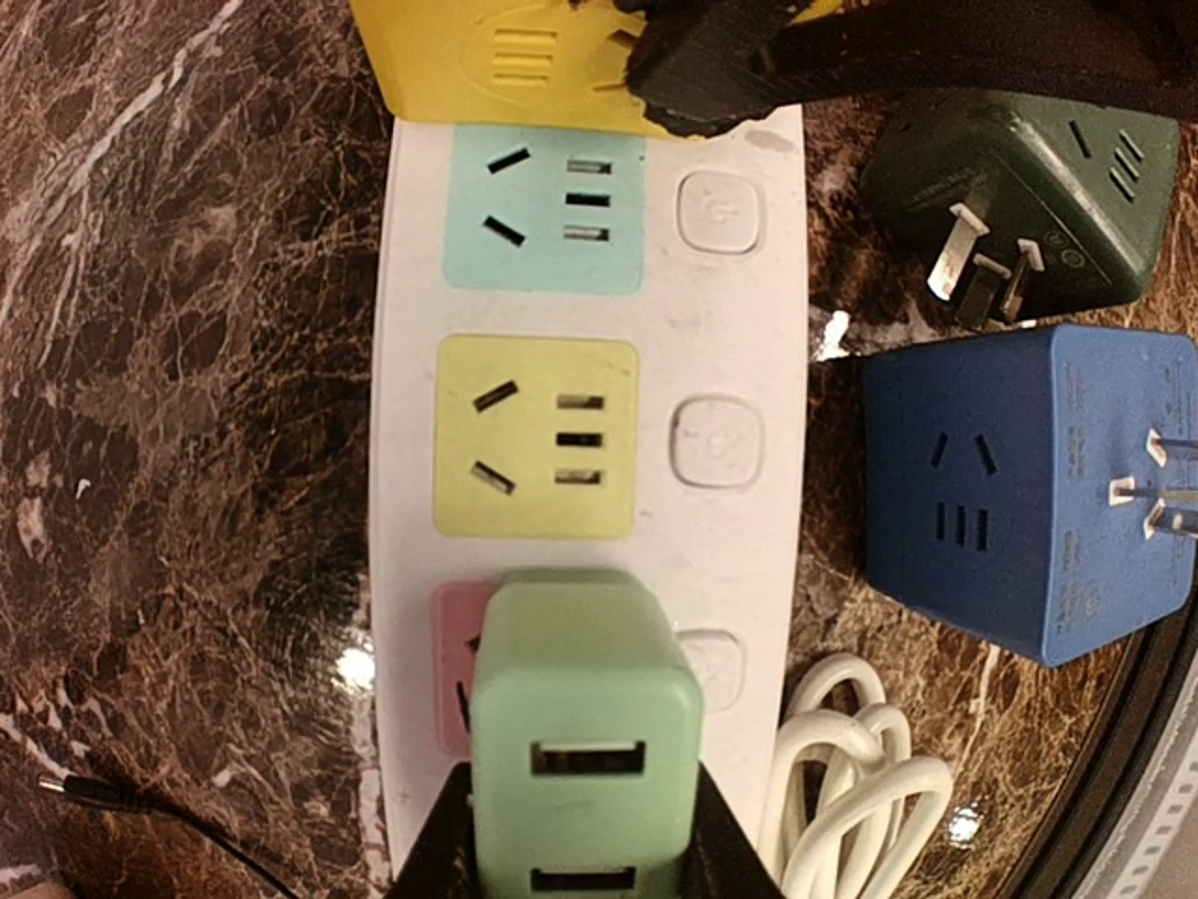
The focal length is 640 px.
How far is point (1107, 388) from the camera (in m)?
0.086
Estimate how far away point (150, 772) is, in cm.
13.0
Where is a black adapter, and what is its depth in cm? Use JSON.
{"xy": [1045, 191], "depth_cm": 9.3}
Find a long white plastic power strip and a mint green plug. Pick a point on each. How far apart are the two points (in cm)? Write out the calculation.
Long white plastic power strip: pixel (714, 319), depth ≈ 10.9 cm
Mint green plug: pixel (588, 693), depth ≈ 6.3 cm
Offset across the image ≈ 5.3 cm
Depth offset = 10.9 - 6.3 = 4.6 cm
Distance = √(offset across the image² + depth offset²) = √(5.3² + 4.6²) = 7.0 cm
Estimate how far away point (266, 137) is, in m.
0.126
